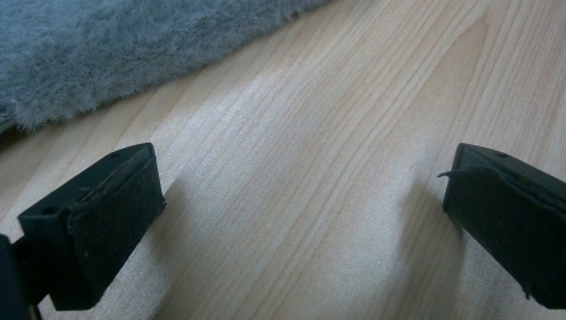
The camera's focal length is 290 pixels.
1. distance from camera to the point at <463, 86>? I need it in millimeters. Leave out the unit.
117
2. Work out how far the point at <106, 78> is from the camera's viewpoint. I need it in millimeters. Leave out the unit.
98
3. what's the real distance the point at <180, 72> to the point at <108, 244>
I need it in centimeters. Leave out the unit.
7.4
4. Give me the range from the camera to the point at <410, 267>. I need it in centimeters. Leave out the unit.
9.1
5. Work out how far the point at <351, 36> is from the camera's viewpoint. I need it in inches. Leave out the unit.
5.0
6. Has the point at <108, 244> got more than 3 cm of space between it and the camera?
yep
